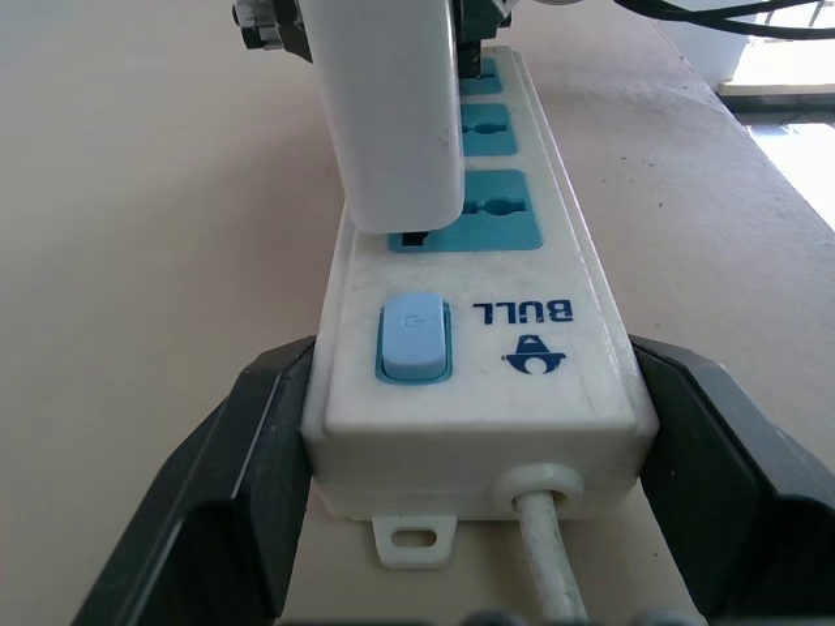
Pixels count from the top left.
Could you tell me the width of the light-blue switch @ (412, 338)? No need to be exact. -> The estimated width of the light-blue switch @ (412, 338) is 1 cm.
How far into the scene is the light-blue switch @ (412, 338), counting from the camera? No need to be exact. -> The light-blue switch @ (412, 338) sits 9 cm from the camera.
